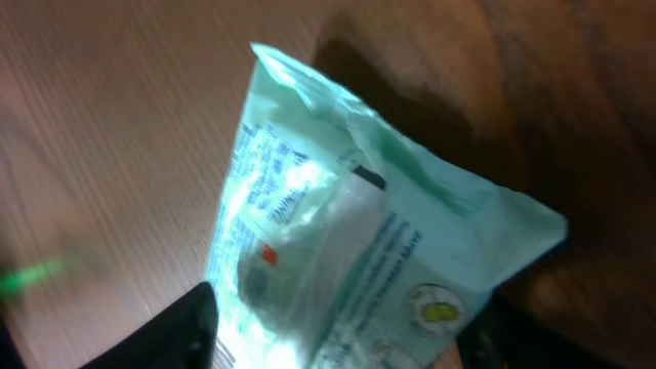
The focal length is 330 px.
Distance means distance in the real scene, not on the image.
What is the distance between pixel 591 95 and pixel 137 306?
7.99 inches

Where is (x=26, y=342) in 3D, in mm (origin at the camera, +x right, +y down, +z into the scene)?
(-230, 123, 254)

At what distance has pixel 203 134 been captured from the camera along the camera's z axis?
124 millimetres

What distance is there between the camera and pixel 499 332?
6.4 centimetres

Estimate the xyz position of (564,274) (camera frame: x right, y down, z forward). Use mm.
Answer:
(59, 22, 81)

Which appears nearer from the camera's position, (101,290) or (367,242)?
(367,242)

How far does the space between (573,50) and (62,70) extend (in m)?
0.200

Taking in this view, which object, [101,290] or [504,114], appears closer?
[504,114]

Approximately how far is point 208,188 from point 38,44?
122 mm

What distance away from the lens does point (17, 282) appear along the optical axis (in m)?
0.237

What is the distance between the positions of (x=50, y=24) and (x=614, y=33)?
209 mm

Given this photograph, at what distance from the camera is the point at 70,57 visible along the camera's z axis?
0.152 metres

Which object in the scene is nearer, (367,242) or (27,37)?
(367,242)

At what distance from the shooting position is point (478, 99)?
0.081 metres

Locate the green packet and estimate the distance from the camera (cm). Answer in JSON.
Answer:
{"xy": [338, 226], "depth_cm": 7.3}

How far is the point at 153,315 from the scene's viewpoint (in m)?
0.167

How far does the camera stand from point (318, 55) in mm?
97

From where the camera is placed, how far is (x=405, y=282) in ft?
0.230
